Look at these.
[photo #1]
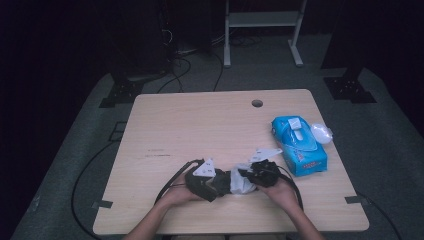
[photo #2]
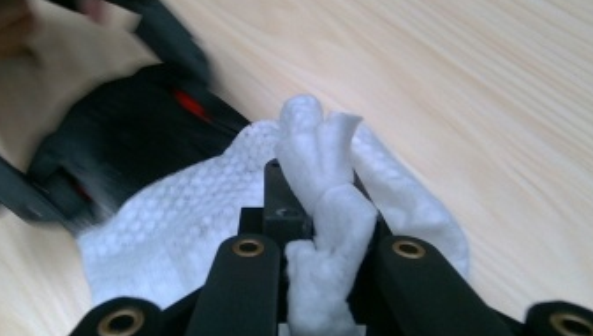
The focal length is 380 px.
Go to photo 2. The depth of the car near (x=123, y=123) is 13.5 centimeters.
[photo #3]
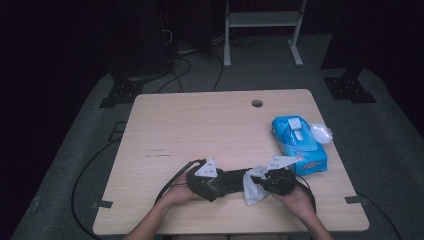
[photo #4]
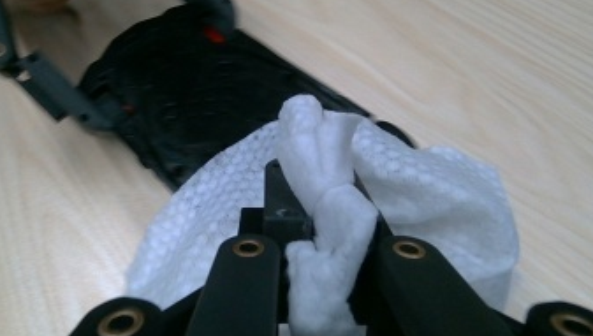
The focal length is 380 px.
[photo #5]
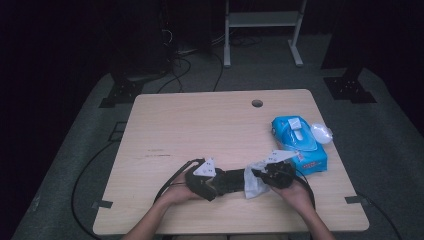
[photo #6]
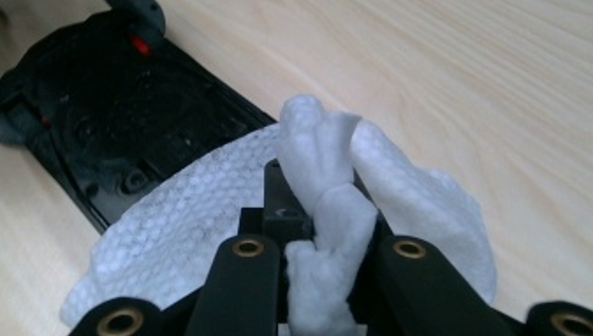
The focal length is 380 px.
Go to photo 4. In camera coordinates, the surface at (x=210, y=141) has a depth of 14.0 centimeters.
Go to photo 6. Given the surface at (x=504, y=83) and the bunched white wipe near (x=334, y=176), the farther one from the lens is the surface at (x=504, y=83).
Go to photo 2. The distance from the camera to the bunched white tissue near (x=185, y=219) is 9.9 centimeters.
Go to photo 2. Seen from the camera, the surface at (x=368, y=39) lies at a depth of 20.2 centimeters.
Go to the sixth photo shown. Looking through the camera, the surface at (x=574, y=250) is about 14.8 centimeters away.
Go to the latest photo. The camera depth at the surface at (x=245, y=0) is 21.7 centimeters.
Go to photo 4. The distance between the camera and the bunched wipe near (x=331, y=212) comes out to 7.6 centimeters.
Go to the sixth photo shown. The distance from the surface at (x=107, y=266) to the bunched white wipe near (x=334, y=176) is 6.4 centimeters.
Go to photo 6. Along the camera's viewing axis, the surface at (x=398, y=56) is 19.6 centimeters out.
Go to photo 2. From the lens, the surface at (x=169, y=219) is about 10.2 centimeters away.
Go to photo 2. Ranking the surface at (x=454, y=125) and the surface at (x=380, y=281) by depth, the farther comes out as the surface at (x=454, y=125).
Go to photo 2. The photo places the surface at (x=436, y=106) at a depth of 18.1 centimeters.
